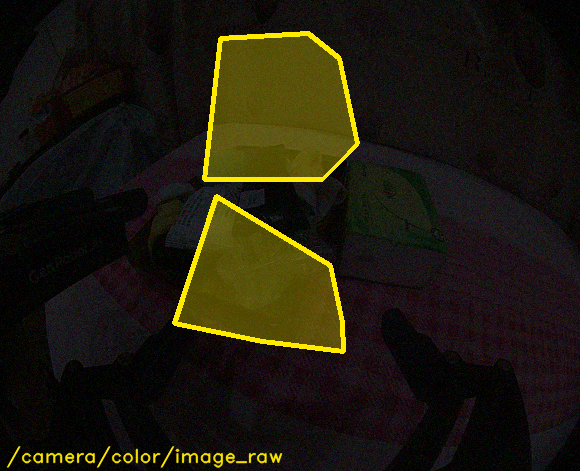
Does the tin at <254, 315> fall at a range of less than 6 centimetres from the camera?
no

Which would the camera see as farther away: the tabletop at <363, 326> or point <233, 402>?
tabletop at <363, 326>

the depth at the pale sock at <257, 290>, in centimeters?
17.4

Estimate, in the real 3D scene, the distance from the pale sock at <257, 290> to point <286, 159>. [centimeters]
13.7

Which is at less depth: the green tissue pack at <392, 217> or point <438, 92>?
green tissue pack at <392, 217>

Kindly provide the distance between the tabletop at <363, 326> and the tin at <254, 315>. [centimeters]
9.7

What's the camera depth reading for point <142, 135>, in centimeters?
66.8

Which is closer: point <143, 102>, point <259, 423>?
point <259, 423>

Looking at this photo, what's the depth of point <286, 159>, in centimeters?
22.3

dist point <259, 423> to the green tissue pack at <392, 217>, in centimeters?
19.2

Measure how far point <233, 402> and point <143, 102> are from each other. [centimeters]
97.9

